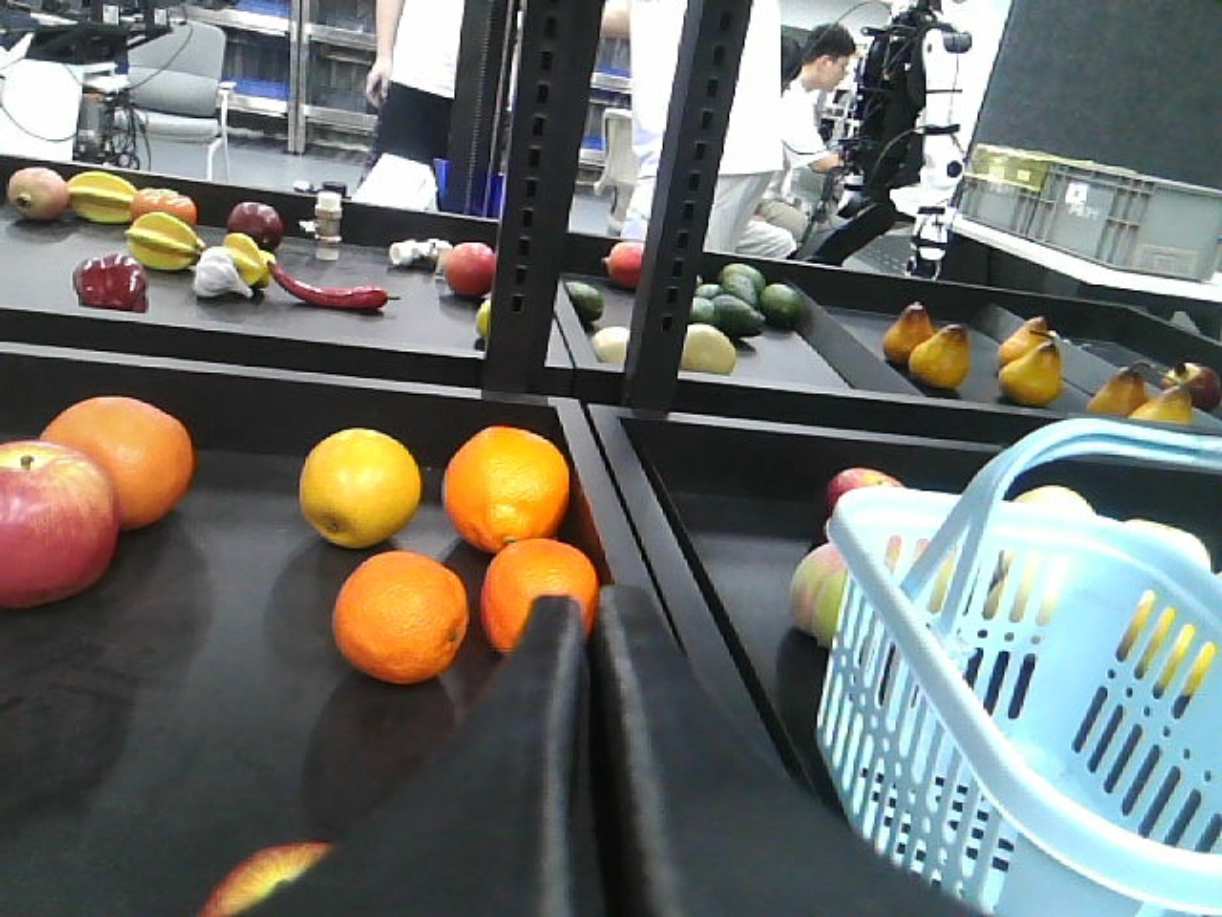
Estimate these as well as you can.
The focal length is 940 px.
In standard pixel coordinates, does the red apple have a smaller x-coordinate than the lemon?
Yes

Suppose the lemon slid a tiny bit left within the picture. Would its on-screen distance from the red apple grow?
No

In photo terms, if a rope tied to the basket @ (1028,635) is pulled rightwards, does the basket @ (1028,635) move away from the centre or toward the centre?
Away from the centre

